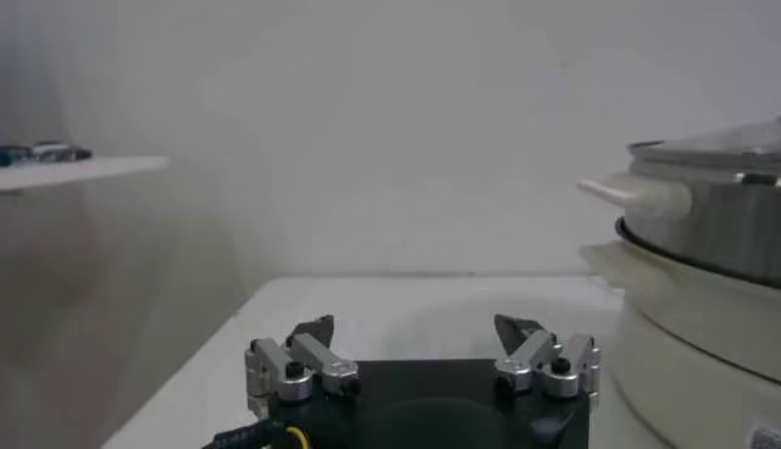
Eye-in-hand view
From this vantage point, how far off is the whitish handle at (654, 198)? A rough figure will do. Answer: Roughly 11 in from the viewpoint.
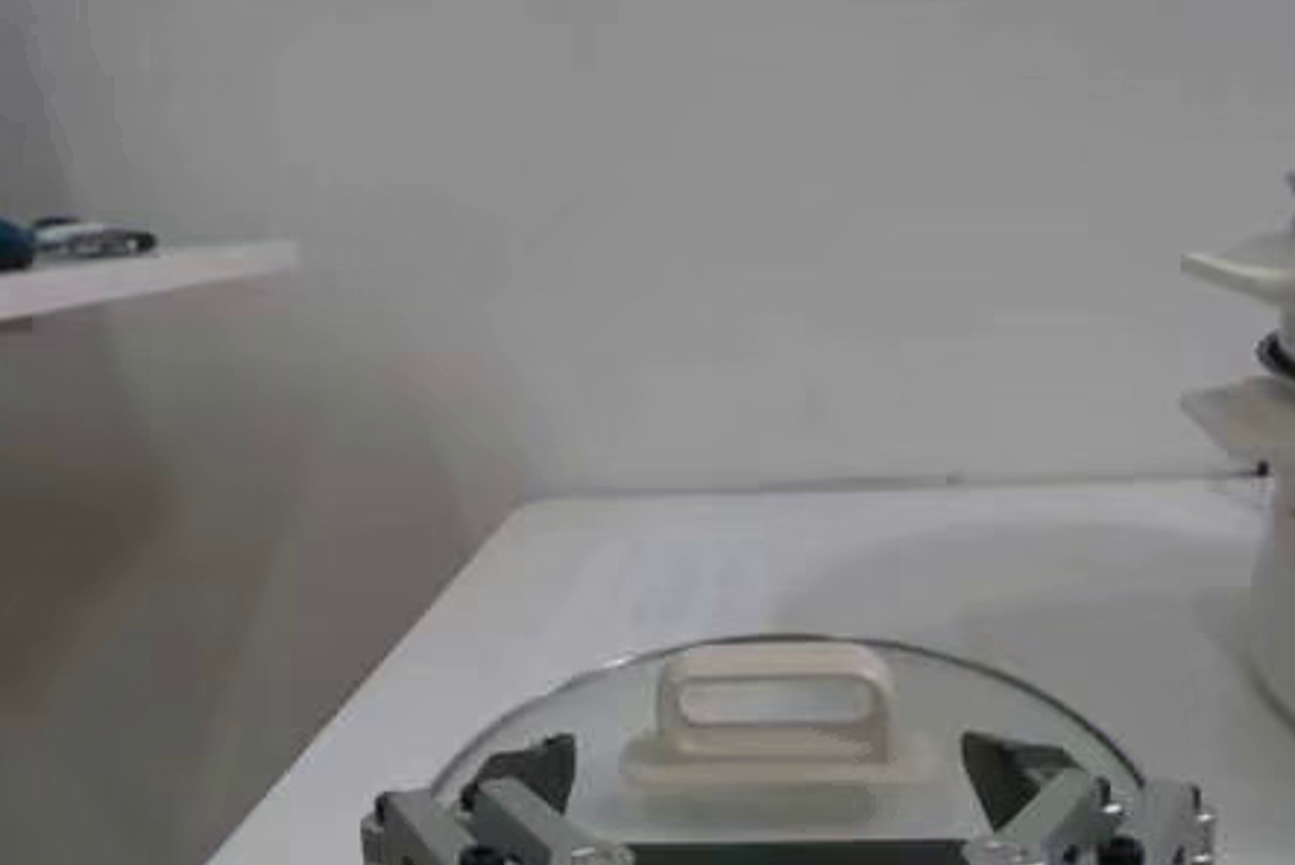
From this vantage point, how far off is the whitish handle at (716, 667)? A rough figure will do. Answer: Roughly 14 in from the viewpoint.
